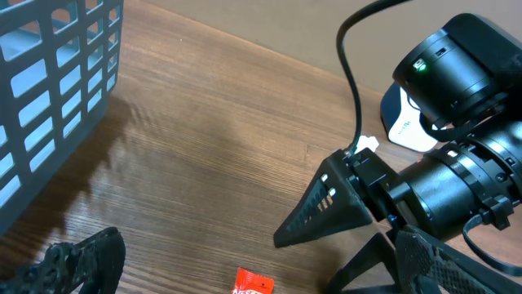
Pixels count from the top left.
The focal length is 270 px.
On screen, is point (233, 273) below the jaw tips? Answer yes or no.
yes
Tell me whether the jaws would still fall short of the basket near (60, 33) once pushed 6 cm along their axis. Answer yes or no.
yes
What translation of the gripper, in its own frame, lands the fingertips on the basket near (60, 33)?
left: 0.122 m / up: 0.064 m / forward: 0.102 m
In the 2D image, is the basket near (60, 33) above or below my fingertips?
above
